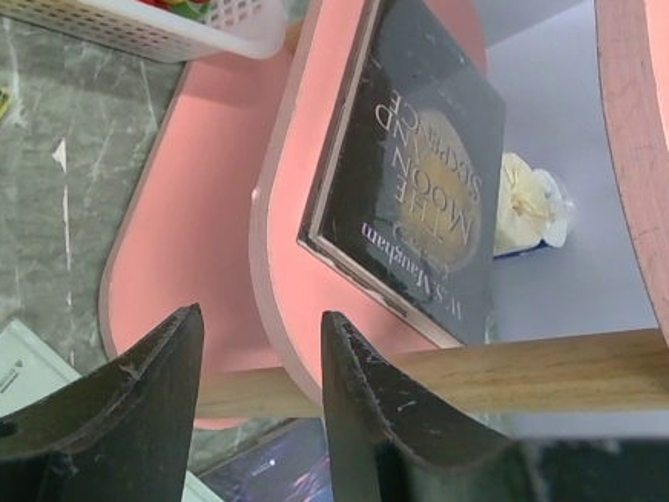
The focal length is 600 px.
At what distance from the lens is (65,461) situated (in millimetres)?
57

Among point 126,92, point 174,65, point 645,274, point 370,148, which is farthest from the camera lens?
point 174,65

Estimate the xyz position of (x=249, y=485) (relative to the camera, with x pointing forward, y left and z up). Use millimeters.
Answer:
(460, 66, -182)

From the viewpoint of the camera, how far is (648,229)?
0.593 feet

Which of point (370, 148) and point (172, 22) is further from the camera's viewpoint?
point (172, 22)

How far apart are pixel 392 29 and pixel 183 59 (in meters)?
0.195

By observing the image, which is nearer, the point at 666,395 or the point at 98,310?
the point at 666,395

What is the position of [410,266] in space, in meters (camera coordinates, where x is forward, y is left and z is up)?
(0.339, -0.041, -0.008)

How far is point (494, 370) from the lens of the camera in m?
0.257

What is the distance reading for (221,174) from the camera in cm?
49.5

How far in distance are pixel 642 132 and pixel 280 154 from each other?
0.176 m

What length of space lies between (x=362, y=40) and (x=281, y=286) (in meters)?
0.170

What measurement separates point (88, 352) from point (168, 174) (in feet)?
0.479

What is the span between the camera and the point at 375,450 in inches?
2.65

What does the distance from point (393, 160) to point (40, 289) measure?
0.248 m

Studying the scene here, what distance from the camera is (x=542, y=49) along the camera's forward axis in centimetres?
87.2

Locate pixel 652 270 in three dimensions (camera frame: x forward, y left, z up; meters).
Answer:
(0.183, -0.093, -0.006)

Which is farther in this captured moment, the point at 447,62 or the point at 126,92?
the point at 126,92

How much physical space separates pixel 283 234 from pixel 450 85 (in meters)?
0.191

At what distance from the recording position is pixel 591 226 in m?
0.812

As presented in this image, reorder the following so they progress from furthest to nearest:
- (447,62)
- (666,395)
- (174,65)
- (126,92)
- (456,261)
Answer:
1. (174,65)
2. (126,92)
3. (447,62)
4. (456,261)
5. (666,395)

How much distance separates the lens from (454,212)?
386mm

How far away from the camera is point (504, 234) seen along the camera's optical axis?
676mm
